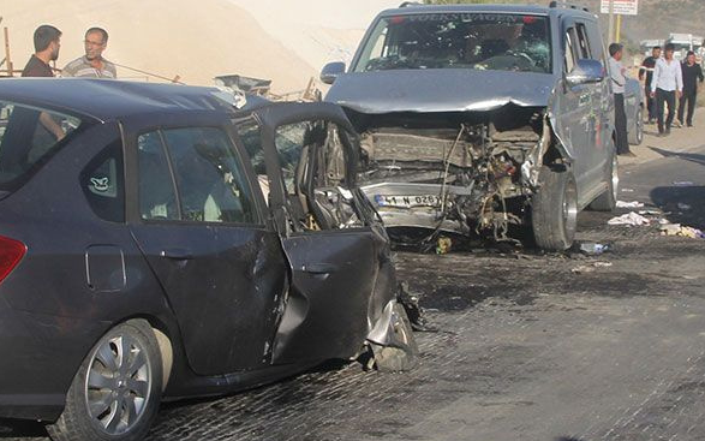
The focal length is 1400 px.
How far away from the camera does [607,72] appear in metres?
13.9

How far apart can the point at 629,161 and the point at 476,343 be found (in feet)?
49.6

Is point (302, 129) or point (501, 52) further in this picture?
point (501, 52)

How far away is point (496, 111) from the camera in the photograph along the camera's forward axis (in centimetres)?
1183

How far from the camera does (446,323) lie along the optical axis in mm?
9305

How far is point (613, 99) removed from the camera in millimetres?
15433

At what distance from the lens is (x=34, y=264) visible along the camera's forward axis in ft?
17.5

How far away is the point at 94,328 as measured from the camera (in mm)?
5579

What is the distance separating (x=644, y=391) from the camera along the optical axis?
7.55 meters

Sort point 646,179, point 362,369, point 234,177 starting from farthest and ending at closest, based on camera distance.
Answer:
1. point 646,179
2. point 362,369
3. point 234,177

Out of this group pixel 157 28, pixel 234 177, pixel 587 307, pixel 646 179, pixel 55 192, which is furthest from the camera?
pixel 157 28

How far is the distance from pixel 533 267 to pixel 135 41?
32.5m

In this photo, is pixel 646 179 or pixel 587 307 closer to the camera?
pixel 587 307

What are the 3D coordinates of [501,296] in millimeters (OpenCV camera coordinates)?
(1092, 555, 10421)

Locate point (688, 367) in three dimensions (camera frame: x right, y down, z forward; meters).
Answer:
(1.92, 0.84, 8.17)

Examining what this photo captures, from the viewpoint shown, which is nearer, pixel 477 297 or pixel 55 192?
pixel 55 192

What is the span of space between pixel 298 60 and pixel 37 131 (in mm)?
41987

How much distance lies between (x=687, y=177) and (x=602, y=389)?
1334 cm

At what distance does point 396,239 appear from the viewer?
1301 cm

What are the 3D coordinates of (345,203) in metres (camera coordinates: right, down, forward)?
(-0.04, -0.09, 7.71)

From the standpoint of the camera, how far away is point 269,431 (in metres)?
6.47

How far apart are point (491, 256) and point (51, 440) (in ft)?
22.3

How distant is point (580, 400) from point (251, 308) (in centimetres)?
188
